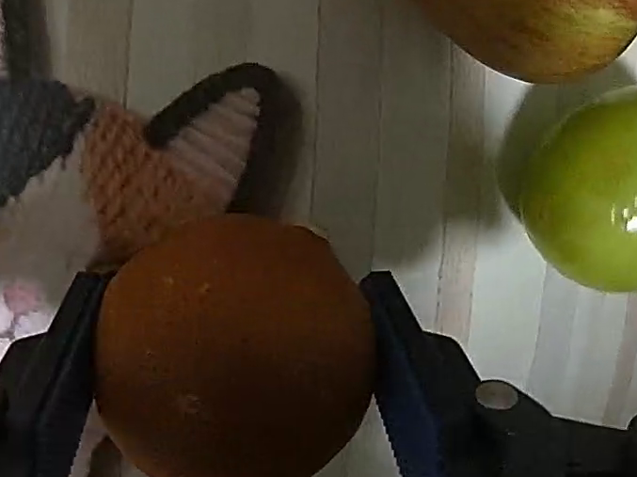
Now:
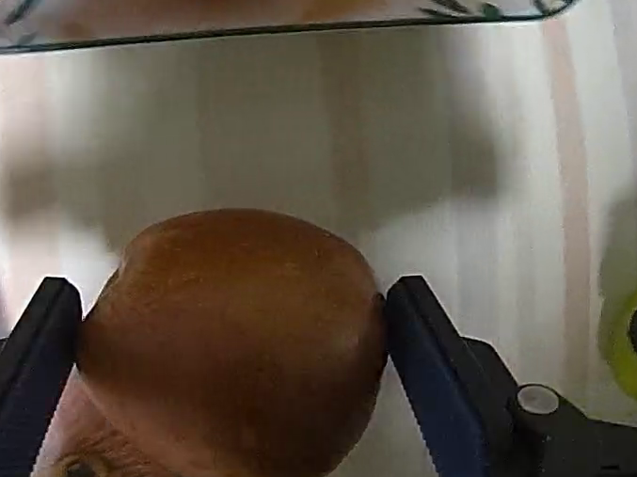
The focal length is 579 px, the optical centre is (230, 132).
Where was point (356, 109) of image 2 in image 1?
out of view
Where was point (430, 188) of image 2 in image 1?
hidden
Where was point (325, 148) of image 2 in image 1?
out of view
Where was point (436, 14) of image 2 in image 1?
out of view
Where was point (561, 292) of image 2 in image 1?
out of view
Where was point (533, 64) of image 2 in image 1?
out of view
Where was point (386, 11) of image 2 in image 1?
out of view
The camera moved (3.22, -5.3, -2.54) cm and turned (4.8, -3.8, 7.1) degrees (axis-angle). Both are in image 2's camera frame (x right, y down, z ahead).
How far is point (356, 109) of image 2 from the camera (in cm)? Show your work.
Match in image 1: out of view, so can't triangulate
Depth ≈ 17.0 cm
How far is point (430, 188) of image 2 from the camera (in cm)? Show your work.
Match in image 1: hidden, so can't triangulate
Depth ≈ 17.1 cm
